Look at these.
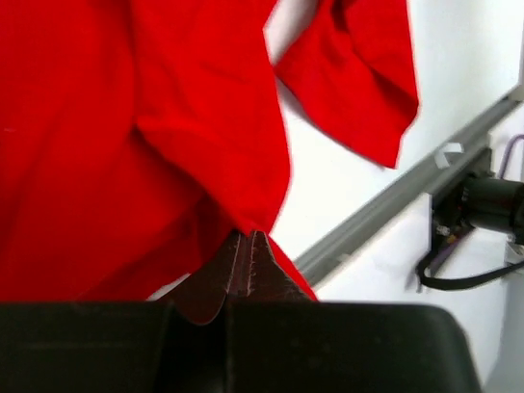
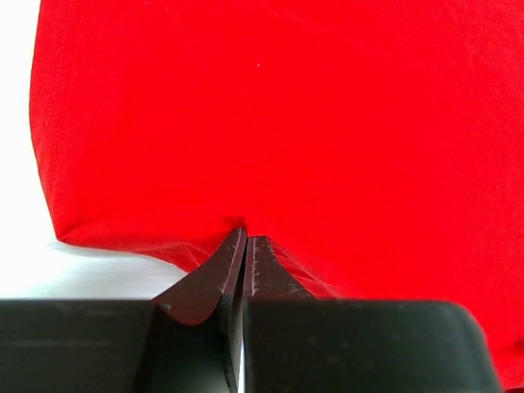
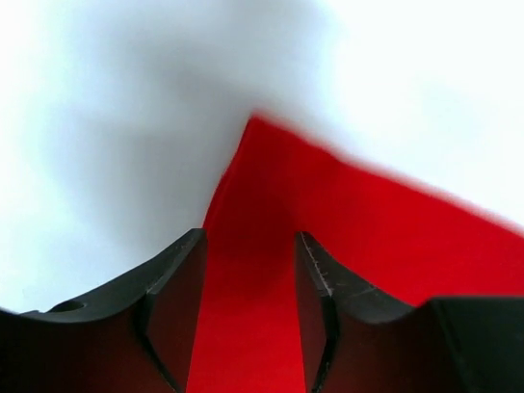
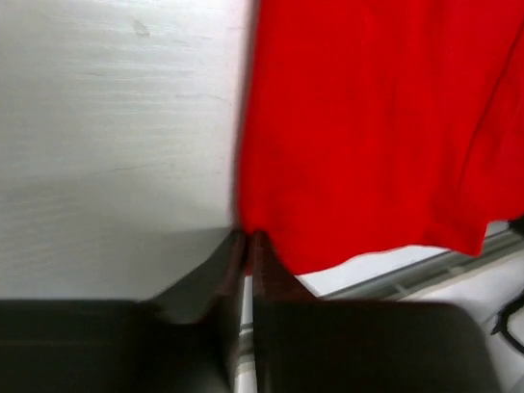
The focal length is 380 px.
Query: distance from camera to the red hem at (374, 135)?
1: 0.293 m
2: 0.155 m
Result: 2
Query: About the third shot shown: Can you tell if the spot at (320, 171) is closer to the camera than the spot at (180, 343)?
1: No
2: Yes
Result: 1
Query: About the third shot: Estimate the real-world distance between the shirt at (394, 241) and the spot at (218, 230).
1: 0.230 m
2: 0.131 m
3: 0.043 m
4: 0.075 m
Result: 4
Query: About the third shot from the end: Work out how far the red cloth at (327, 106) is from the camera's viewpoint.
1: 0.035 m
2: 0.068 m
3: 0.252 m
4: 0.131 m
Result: 3
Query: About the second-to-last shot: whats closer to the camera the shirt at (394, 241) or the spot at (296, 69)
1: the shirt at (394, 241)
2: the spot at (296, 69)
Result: 2
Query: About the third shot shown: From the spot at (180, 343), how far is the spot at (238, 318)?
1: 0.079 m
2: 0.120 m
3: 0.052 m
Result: 1
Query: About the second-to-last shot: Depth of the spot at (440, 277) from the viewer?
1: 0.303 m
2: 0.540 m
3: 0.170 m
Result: 3
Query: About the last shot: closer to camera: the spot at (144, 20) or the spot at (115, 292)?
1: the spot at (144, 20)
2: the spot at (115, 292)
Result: 1
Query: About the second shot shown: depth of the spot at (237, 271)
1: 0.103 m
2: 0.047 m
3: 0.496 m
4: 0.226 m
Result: 1
